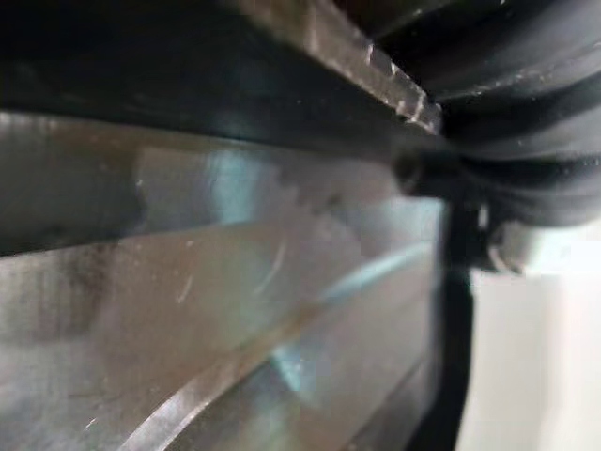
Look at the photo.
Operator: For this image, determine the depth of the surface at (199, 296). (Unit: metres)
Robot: 0.089 metres.
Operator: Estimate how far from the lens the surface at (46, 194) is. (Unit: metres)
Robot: 0.065 metres.
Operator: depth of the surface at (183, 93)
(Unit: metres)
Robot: 0.082 metres.
